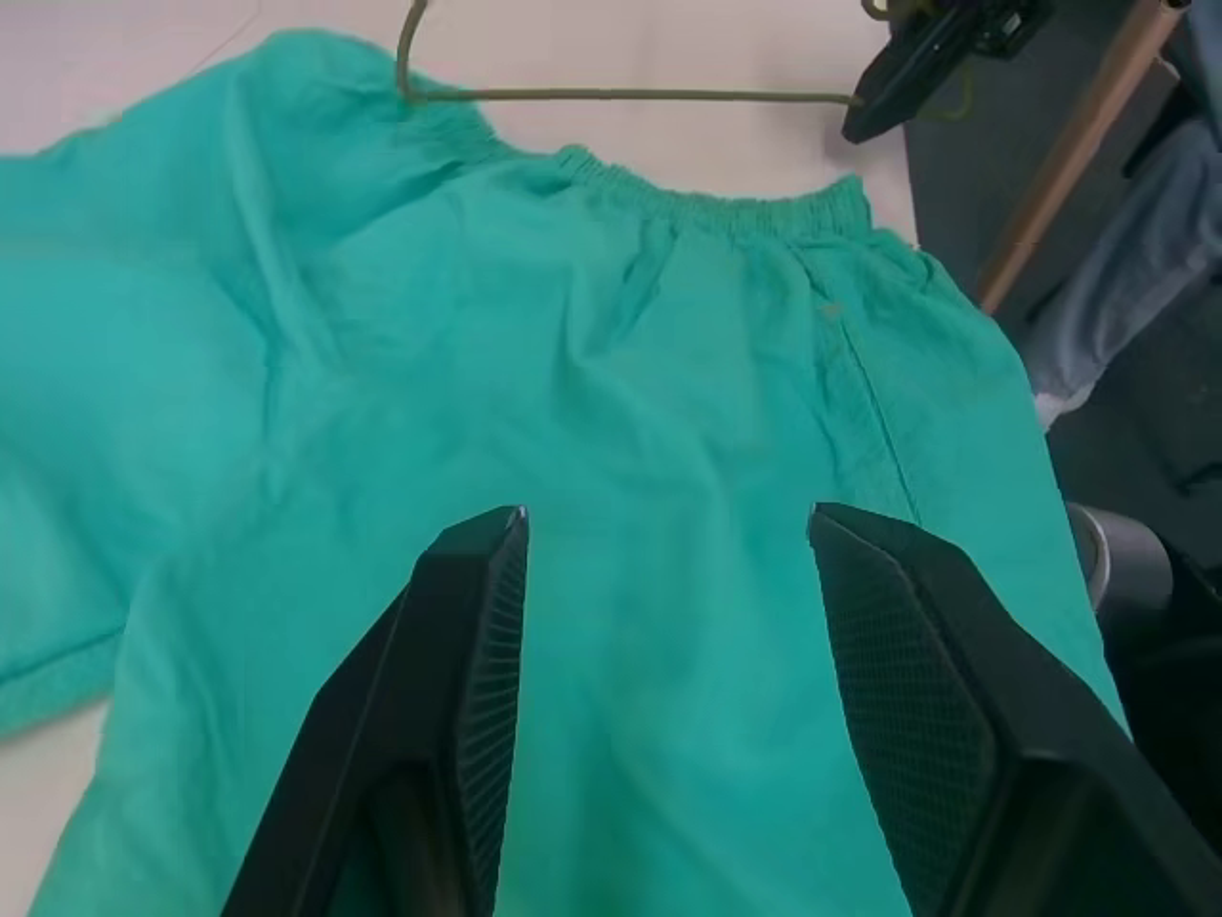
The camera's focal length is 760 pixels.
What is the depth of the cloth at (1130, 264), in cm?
109.3
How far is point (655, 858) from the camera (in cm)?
16.8
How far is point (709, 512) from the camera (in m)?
0.209
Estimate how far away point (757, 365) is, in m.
0.253
